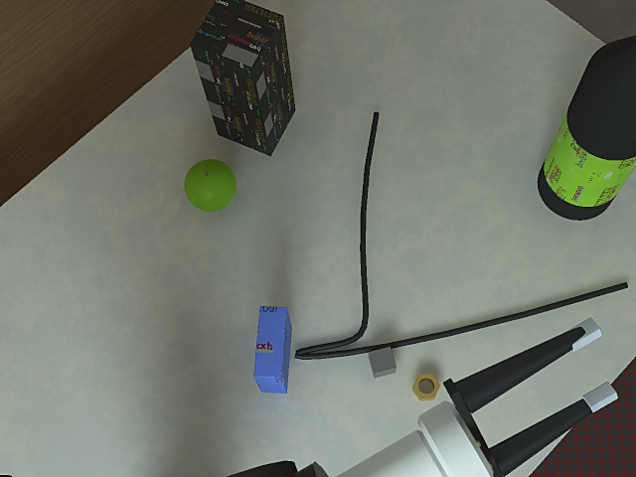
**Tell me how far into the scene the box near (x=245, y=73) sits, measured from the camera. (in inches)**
35.1 inches

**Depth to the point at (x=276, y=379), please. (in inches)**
35.0 inches

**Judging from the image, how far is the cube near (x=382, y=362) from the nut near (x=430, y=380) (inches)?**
2.2 inches

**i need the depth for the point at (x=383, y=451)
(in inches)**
23.2 inches

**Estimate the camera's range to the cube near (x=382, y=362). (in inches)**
37.1 inches

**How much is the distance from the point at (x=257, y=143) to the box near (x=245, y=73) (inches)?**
6.2 inches

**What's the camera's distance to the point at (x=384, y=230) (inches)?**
40.2 inches

